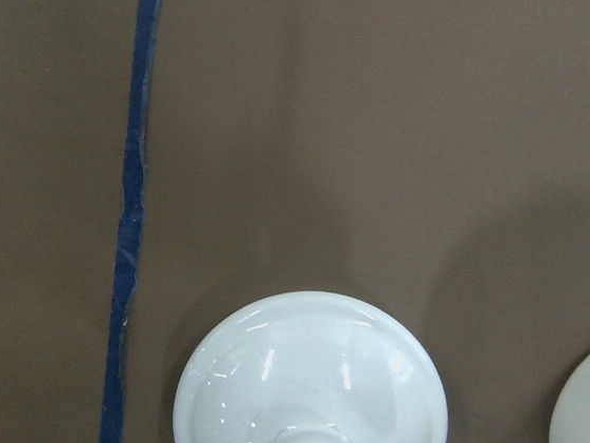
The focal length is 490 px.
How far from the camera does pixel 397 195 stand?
19.5 centimetres

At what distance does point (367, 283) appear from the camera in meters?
0.200

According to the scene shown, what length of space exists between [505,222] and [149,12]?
16.1 centimetres

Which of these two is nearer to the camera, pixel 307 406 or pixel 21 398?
pixel 307 406

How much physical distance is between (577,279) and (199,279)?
0.154 meters

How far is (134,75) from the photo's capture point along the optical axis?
0.188m

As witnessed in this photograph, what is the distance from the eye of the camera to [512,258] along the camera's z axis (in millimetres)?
199

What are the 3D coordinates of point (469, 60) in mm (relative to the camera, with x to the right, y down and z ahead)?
(67, -62, 188)

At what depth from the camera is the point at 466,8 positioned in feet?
0.608

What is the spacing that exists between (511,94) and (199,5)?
0.409 ft

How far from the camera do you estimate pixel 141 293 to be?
0.200 metres

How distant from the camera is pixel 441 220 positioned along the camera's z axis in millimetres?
196

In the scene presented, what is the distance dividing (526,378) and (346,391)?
3.26 inches

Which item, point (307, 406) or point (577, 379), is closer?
point (307, 406)

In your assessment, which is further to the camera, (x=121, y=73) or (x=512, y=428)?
(x=512, y=428)

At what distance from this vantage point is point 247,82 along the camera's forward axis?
0.620 feet

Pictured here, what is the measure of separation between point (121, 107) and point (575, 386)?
0.212 m

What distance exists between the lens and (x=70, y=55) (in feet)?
0.614

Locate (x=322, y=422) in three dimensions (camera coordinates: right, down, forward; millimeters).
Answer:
(10, 71, 173)

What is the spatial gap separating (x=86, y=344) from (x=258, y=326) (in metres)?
0.077

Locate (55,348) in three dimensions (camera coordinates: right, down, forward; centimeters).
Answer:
(-10.1, 5.3, 20.3)
